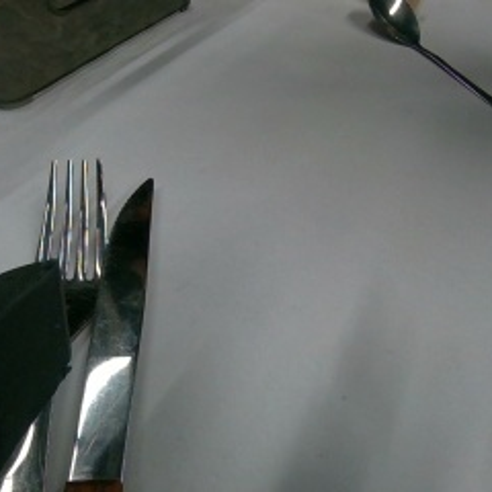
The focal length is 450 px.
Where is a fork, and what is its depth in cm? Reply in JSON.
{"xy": [74, 206], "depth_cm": 16.9}
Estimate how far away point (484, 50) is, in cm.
29.0
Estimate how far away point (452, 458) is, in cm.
12.6
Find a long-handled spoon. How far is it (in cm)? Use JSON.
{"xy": [486, 97], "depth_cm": 25.2}
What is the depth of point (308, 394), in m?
0.133
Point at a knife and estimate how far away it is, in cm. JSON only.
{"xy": [121, 267], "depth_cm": 14.8}
